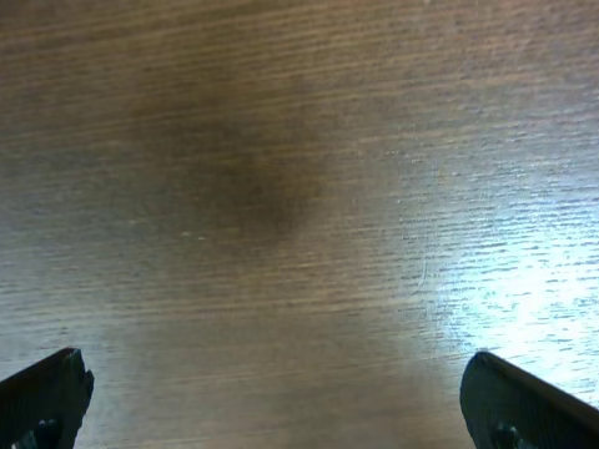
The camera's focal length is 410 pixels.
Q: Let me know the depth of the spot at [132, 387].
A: roughly 6.6 inches
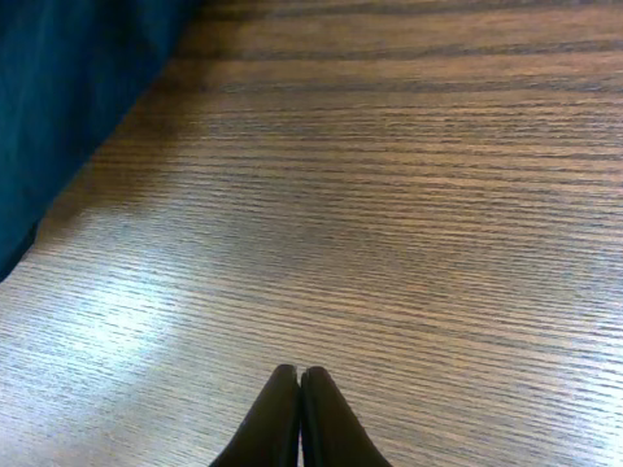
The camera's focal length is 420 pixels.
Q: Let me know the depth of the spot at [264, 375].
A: roughly 6.1 inches
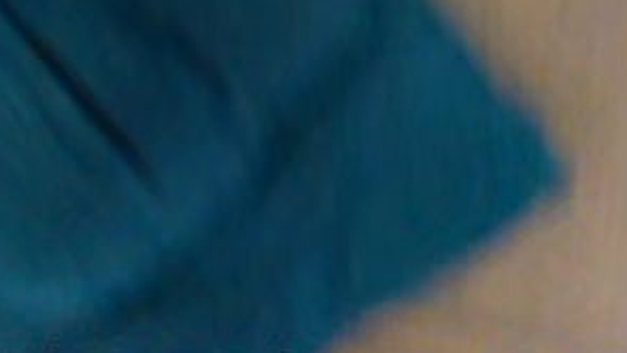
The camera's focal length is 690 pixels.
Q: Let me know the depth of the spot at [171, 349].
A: roughly 10.0 inches
